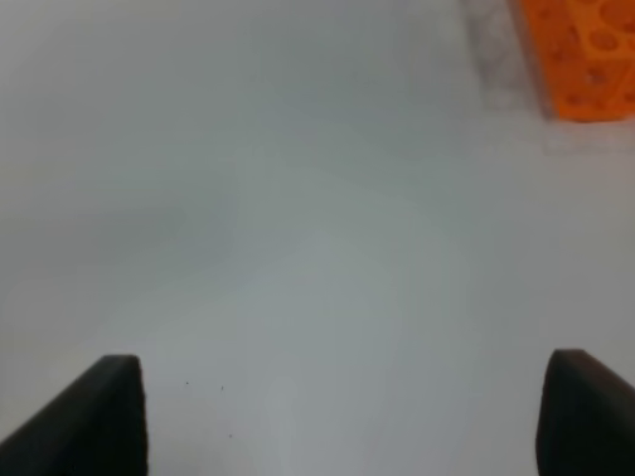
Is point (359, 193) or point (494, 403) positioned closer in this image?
point (494, 403)

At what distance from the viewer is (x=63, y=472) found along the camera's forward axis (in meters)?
0.090

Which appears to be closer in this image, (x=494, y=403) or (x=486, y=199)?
(x=494, y=403)

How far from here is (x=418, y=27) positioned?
473 millimetres

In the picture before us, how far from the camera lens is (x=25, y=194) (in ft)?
1.308

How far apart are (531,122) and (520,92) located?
2.3 centimetres

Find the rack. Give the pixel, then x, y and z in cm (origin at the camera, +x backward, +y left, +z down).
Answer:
(620,17), at (-42.2, -16.7, -12.2)

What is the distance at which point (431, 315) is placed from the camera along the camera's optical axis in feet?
1.231

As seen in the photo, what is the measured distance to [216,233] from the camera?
0.392 m

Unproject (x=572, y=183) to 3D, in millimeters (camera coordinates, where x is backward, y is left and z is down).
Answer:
(-420, -140, -30)

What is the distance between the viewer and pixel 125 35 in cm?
45.8

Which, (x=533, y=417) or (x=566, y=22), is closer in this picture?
(x=533, y=417)

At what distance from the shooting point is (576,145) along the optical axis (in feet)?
1.420

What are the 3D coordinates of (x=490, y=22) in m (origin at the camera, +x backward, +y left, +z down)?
(-0.479, -0.109, -0.136)

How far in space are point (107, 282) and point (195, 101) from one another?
0.121 metres

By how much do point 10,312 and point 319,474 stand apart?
163 millimetres

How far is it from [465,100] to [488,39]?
0.173 ft

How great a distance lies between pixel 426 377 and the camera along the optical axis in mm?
359
